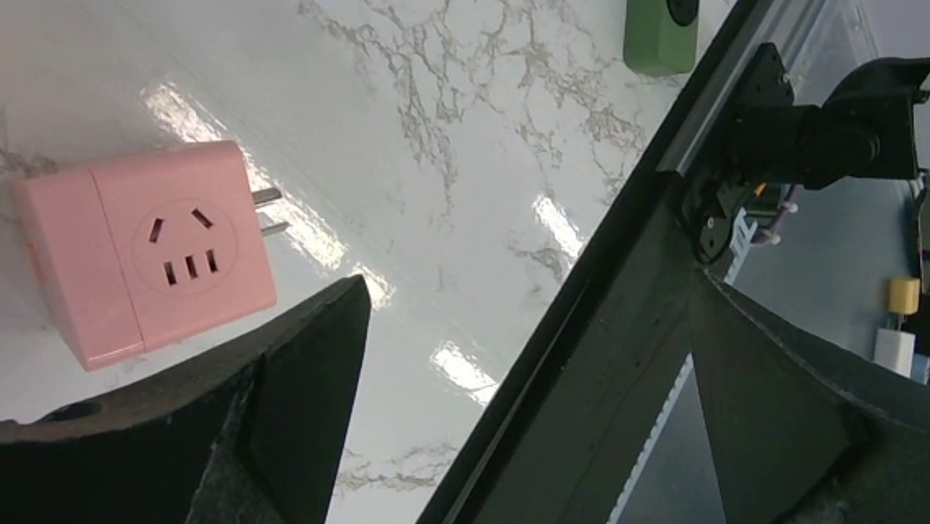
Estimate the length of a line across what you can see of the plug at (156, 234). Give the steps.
True size ≈ 5.9 cm
Edges: (136, 155), (184, 339)
Size in the image = √((184 − 136)² + (339 − 155)²) = 190 px
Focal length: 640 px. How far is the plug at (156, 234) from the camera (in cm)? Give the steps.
Distance from the camera = focal length × true size ÷ size in the image = 640 × 5.9 ÷ 190 = 19.9 cm
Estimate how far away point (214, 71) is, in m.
0.259
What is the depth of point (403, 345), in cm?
32.9
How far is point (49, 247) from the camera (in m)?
0.178
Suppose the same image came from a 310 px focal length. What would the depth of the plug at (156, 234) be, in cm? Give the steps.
Distance from the camera = focal length × true size ÷ size in the image = 310 × 5.9 ÷ 190 = 9.6 cm
